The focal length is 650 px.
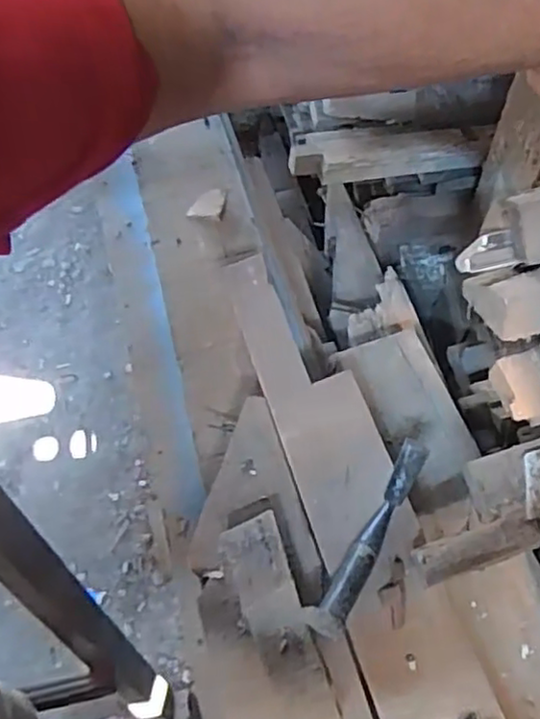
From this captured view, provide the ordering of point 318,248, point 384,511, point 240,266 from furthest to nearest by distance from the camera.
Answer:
point 318,248
point 240,266
point 384,511

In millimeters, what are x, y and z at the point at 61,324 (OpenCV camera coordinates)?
(-736, -151, 2503)

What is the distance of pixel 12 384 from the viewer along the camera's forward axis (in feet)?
7.954

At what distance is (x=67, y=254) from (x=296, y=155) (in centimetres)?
166.0

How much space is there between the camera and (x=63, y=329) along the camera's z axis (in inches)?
98.02

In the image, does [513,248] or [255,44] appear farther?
[513,248]

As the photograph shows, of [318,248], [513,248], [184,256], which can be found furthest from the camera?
[318,248]

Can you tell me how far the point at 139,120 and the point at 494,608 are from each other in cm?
79.2

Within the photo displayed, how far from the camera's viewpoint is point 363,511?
81.5 centimetres

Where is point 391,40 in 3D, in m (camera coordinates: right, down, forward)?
(0.051, -0.136, 0.252)

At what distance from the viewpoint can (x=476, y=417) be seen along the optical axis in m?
1.035

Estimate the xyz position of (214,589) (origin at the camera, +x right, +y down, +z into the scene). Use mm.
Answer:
(-56, 258, 827)

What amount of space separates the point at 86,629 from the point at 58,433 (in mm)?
1525

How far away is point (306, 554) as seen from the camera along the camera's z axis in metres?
0.820

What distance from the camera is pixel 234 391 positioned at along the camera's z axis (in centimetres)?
100.1

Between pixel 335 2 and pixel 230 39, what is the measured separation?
45 mm

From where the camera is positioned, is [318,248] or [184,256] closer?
[184,256]

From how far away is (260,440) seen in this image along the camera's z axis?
883 millimetres

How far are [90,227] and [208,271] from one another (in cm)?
167.0

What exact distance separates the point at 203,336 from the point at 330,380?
9.27 inches

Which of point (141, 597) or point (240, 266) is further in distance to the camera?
point (141, 597)

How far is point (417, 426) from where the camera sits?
0.938 metres

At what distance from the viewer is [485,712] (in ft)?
2.369
